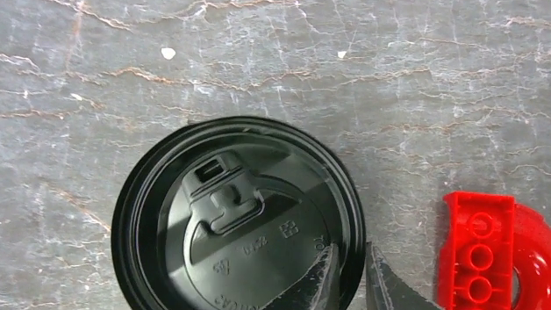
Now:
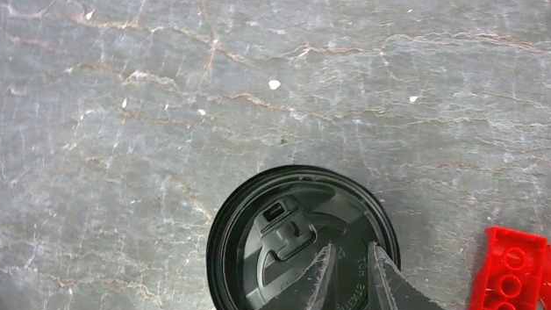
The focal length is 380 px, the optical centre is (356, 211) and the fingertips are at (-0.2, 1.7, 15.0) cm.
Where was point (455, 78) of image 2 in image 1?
[388, 25]
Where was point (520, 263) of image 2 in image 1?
[488, 229]
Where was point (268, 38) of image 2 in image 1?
out of view
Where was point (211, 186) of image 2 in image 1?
[105, 189]
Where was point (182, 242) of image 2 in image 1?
[77, 265]
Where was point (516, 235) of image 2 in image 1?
[480, 198]
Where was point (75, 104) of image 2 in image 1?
out of view
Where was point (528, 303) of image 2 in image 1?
[502, 273]
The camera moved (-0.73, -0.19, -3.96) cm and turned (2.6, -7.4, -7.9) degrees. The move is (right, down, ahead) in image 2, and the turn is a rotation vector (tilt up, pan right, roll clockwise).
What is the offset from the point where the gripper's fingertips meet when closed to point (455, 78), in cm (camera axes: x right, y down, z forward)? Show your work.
Same point in image 1: (388, 25)
Lens distortion: small
Corrected for the turn = (388, 25) rotated by (-2.6, 7.4, 7.9) degrees = (461, 51)
Shift in y = 51 - 78 = -27 px
Pixels from centre = 51 - 211 = -160 px
Depth = (focal length * move down - pixels from centre * move ahead) / shift = (380 * (-0.19) - (-160) * (-3.96)) / (-27) = (-72.2 - 633.6) / (-27) = -705.8 / (-27) = 26.1 cm
Right of the camera = (x - centre x) * depth / focal length = (455 - 356) * 26.1 / 380 = 6.8 cm
Down from the camera = (y - centre y) * depth / focal length = (78 - 211) * 26.1 / 380 = -9.1 cm
From the fingertips = (right, down, depth) - fingertips = (6.8, -9.1, 26.1) - (-0.2, 1.7, 15.0) = (7.0, -10.8, 11.1) cm
Would closing now pinch that exact spot? no
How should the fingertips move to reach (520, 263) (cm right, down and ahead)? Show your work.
Same point in image 1: (488, 229)
Lens distortion: small
Corrected for the turn = (488, 229) rotated by (-2.6, 7.4, 7.9) degrees = (541, 270)
Shift in x = 541 - 520 = 21 px
Pixels from centre = 541 - 356 = 185 px
Depth = (focal length * move right - pixels from centre * move ahead) / shift = (380 * (-0.73) - 185 * (-3.96)) / 21 = (-277.4 - (-732.6)) / 21 = 455.2 / 21 = 21.7 cm
Right of the camera = (x - centre x) * depth / focal length = (520 - 356) * 21.7 / 380 = 9.4 cm
Down from the camera = (y - centre y) * depth / focal length = (263 - 211) * 21.7 / 380 = 3.0 cm
From the fingertips = (right, down, depth) - fingertips = (9.4, 3.0, 21.7) - (-0.2, 1.7, 15.0) = (9.6, 1.3, 6.7) cm
Would closing now pinch that exact spot? no
